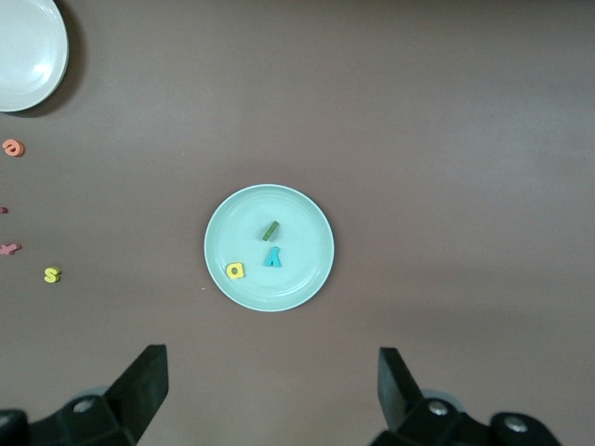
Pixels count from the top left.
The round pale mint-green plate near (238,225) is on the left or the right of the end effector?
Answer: Left
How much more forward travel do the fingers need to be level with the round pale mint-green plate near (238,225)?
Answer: Around 404 millimeters
